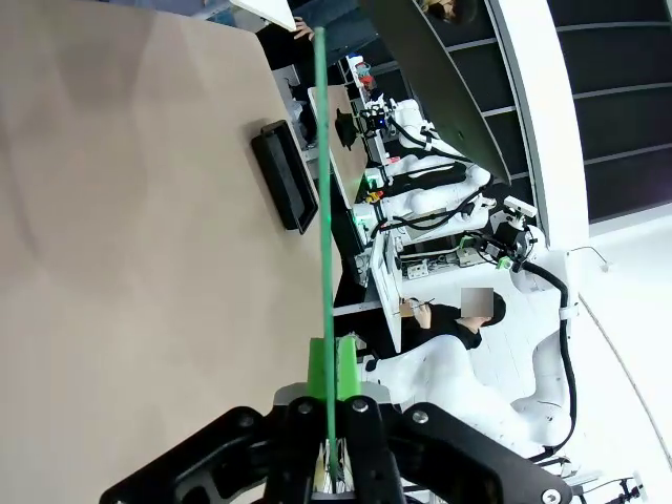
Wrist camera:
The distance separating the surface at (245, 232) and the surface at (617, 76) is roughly 462.1cm.
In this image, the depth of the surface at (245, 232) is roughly 50.6cm.
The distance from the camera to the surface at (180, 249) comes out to 36.4cm.
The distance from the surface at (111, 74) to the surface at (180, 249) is 19.4cm.
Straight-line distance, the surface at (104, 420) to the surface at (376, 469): 23.7cm.
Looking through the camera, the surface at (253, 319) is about 47.3cm away.
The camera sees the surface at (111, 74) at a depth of 29.7cm.
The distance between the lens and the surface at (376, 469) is 8.0cm.
